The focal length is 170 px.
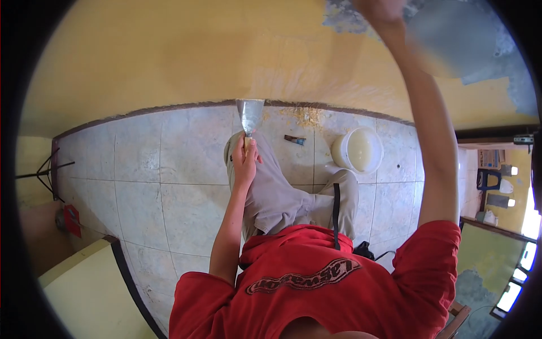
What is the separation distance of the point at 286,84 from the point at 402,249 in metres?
0.581

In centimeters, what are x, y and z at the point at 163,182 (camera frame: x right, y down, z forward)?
(-61.0, 6.1, 75.3)

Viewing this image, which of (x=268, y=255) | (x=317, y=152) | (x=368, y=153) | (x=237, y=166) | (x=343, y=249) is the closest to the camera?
(x=268, y=255)

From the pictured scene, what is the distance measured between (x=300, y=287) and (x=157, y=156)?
884 millimetres

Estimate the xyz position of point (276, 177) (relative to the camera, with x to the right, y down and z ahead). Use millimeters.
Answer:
(-14, 22, 533)

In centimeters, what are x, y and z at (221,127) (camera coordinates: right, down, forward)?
(-28.6, -20.7, 78.2)

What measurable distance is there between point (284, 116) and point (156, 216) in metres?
0.875

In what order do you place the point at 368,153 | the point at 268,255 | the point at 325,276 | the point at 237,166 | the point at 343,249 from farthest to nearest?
the point at 368,153
the point at 343,249
the point at 237,166
the point at 268,255
the point at 325,276

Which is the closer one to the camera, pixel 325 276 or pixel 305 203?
pixel 325 276

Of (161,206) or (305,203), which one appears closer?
(305,203)

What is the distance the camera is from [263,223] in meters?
0.468

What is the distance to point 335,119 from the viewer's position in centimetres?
85.6

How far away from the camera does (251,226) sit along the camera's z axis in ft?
1.627

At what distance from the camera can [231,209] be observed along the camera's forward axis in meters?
0.439

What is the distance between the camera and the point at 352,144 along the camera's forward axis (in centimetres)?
72.1

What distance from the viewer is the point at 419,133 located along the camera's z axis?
215mm

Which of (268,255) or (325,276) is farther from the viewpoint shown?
(268,255)

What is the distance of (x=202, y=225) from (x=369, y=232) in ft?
3.143

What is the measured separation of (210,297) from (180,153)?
71.9 centimetres

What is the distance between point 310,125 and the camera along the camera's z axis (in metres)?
0.823

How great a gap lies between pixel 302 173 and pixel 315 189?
0.110 meters

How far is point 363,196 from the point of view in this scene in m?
0.904

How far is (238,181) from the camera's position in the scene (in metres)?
0.437
